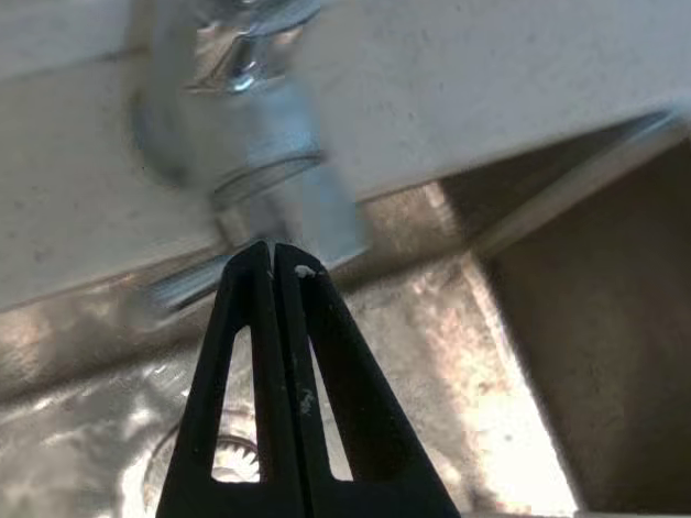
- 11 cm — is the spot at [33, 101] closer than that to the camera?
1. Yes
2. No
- 2.
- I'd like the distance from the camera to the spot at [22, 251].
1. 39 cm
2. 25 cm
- 2.
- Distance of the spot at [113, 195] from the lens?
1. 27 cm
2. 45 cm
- 1.
